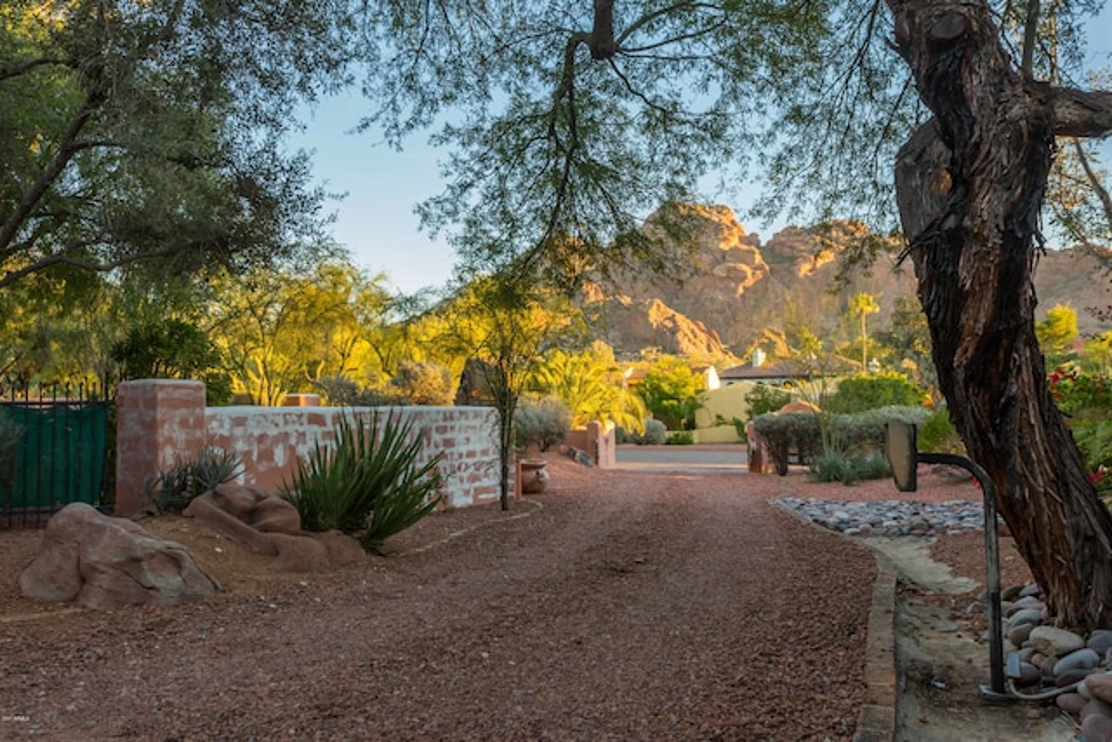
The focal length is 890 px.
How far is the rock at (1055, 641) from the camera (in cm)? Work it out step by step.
Opposite edges: (1029, 632), (1082, 647)
Physical span ≈ 28.4 cm
Span in pixels = √((1082 - 1029)² + (647 - 632)²) = 55 px
Depth = focal length × physical span / span in pixels = 890 × 28.4 / 55 = 459.6 cm
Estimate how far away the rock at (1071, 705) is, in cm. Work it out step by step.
Opposite edges: (1058, 696), (1082, 710)
Physical span ≈ 12.2 cm
Span in pixels = √((1082 - 1058)² + (710 - 696)²) = 28 px
Depth = focal length × physical span / span in pixels = 890 × 12.2 / 28 = 387.8 cm
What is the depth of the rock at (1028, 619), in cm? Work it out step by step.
Opposite edges: (1007, 620), (1046, 615)
Physical span ≈ 22.6 cm
Span in pixels = √((1046 - 1007)² + (620 - 615)²) = 39 px
Depth = focal length × physical span / span in pixels = 890 × 22.6 / 39 = 515.7 cm
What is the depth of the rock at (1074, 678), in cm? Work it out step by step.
Opposite edges: (1057, 682), (1095, 670)
Physical span ≈ 18.6 cm
Span in pixels = √((1095 - 1057)² + (682 - 670)²) = 40 px
Depth = focal length × physical span / span in pixels = 890 × 18.6 / 40 = 413.9 cm
